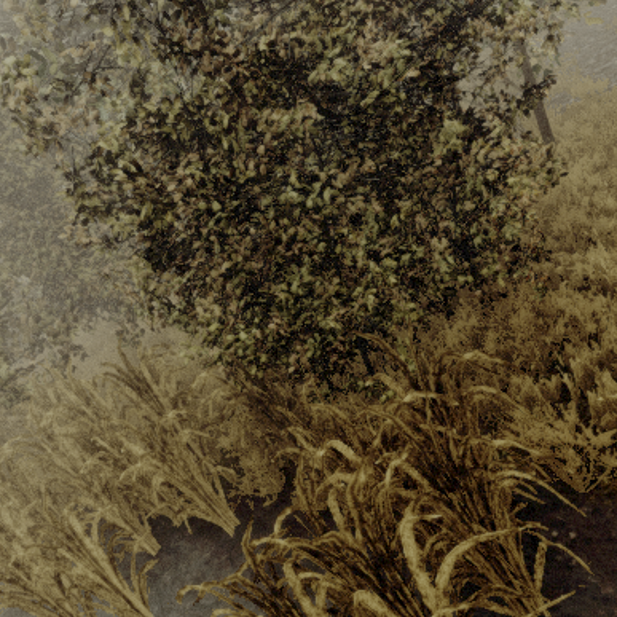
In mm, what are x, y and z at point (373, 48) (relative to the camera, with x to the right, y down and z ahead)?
(439, -1812, 3661)

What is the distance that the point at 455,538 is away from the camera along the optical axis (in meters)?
2.63

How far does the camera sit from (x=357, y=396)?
5005mm

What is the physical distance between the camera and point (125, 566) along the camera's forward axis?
17.8 feet

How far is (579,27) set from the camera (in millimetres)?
15495

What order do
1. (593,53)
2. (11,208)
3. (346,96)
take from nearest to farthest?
(346,96) < (11,208) < (593,53)

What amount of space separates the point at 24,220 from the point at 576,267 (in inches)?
322

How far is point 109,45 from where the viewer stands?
3.62m

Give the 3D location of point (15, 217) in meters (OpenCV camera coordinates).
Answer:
(-4.81, -1.48, 8.00)

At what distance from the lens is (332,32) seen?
3424 mm

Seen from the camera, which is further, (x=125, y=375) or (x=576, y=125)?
(x=576, y=125)

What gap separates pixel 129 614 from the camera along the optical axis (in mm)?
4326

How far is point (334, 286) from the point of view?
4.33 meters

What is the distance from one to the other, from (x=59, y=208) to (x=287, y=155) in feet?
21.4

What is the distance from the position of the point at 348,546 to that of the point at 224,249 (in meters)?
2.47

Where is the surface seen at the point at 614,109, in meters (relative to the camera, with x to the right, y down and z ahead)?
(4.53, -2.97, 8.11)

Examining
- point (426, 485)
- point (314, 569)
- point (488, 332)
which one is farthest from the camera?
point (488, 332)

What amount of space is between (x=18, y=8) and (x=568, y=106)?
28.7 feet

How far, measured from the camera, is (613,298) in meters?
5.21

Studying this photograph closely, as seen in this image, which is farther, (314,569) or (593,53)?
(593,53)

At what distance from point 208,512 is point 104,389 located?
5.54m

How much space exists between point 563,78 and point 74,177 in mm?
11523

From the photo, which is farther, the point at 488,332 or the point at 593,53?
the point at 593,53
